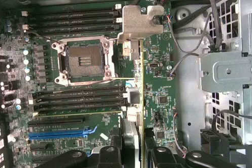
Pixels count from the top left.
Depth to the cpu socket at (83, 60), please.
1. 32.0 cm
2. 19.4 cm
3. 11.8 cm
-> 1
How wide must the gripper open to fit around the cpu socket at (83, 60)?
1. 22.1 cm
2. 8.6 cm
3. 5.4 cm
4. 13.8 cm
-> 2
